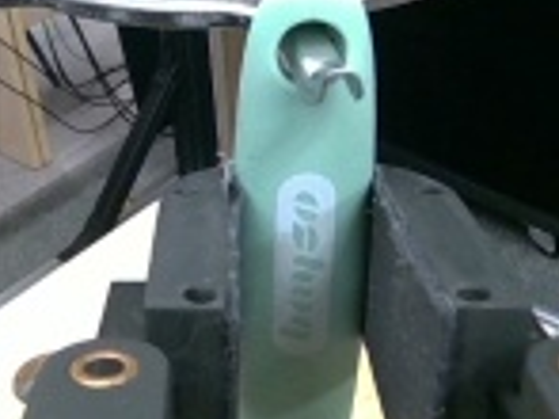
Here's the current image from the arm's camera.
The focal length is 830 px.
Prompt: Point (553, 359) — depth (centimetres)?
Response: 7.5 centimetres

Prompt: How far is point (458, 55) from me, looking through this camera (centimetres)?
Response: 145.9 centimetres

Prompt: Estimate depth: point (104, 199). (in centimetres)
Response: 165.9 centimetres

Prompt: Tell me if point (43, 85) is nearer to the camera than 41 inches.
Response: nope

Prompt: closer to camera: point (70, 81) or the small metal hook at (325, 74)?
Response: the small metal hook at (325, 74)

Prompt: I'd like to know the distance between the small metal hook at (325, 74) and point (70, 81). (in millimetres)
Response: 2221 millimetres

